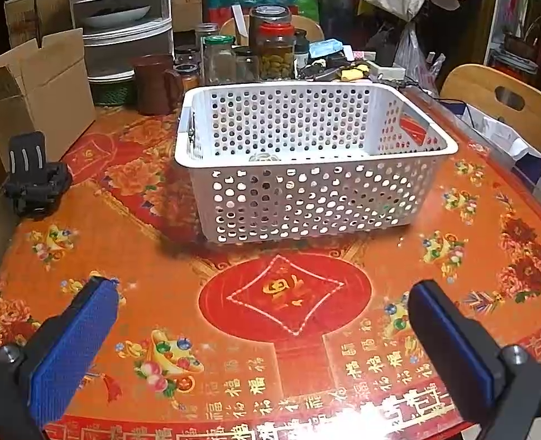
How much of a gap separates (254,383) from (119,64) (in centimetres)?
67.8

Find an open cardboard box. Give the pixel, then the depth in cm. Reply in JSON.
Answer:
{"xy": [35, 89], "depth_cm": 41.1}

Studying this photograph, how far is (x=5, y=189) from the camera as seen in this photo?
0.379 meters

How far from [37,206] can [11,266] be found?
100 mm

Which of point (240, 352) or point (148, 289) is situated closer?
point (240, 352)

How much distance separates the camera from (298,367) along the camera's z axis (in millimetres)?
291

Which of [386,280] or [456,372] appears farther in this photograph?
[386,280]

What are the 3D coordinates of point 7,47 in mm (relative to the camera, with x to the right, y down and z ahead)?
(-949, -585, 844)

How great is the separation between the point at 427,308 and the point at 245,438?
217 millimetres

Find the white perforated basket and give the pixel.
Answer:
(317, 156)

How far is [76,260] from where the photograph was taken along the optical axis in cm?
36.4

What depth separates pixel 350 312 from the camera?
33.5 centimetres

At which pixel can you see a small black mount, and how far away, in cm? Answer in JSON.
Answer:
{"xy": [37, 178], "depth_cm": 39.9}

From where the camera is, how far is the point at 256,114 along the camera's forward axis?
48.3 centimetres

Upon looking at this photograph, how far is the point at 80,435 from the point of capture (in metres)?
0.218

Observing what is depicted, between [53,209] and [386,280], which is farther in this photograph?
[53,209]

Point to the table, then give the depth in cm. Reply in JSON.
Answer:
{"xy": [139, 251], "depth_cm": 38.5}

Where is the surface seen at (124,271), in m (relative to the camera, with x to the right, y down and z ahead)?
(-0.163, 0.061, 0.360)

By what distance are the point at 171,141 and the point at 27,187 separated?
0.870 ft

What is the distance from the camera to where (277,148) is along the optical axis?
519mm

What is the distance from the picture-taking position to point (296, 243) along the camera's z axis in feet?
1.330
